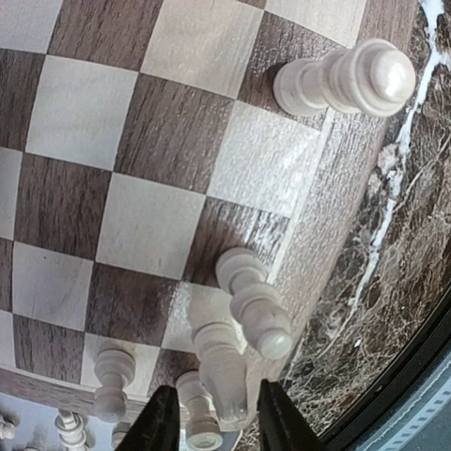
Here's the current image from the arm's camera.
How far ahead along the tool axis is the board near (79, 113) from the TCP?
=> 3 cm
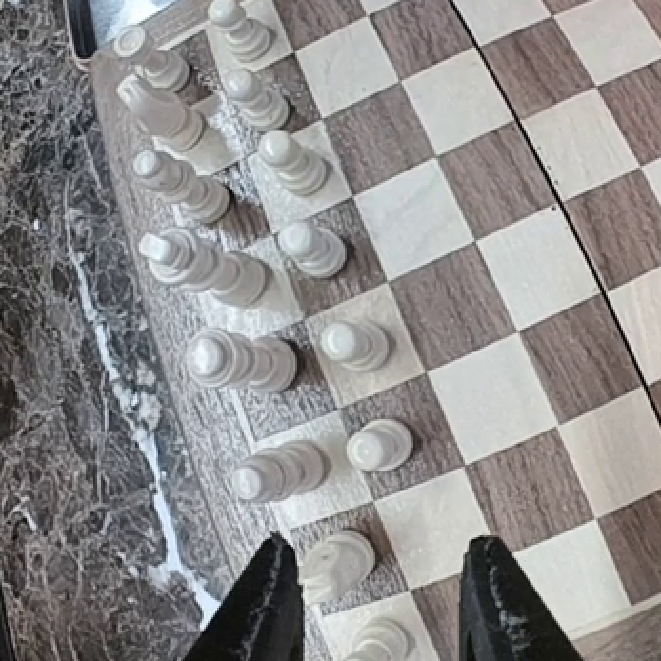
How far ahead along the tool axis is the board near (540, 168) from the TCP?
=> 13 cm
